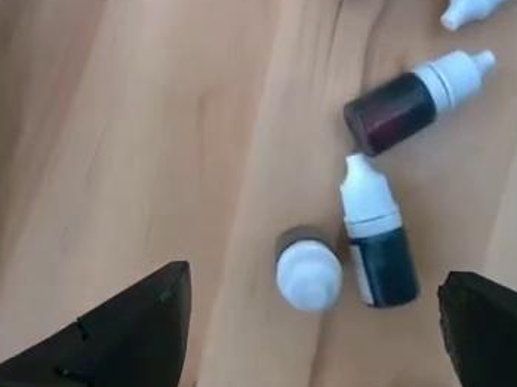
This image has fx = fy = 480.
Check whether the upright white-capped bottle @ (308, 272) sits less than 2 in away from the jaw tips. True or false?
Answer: true
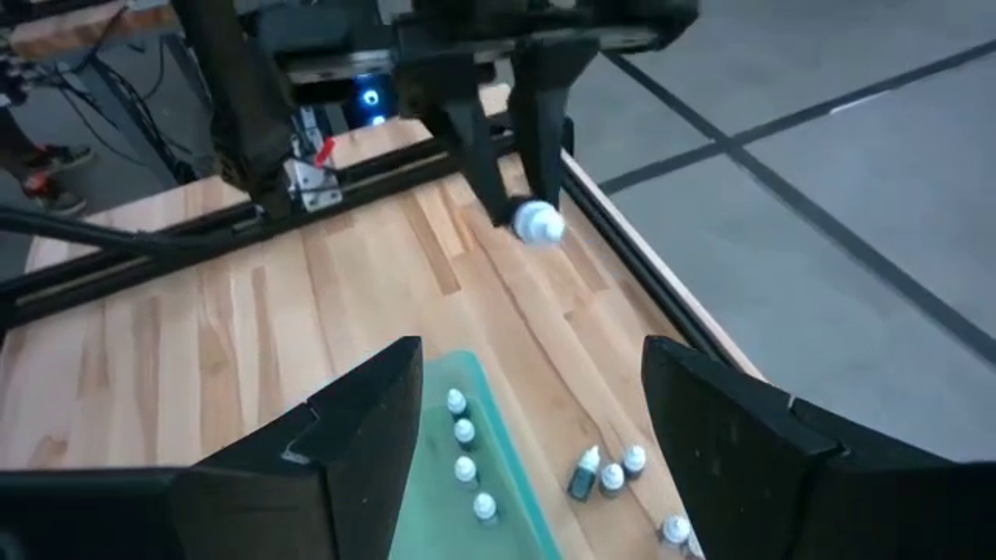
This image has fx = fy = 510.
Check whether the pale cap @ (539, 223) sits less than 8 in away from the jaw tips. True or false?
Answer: true
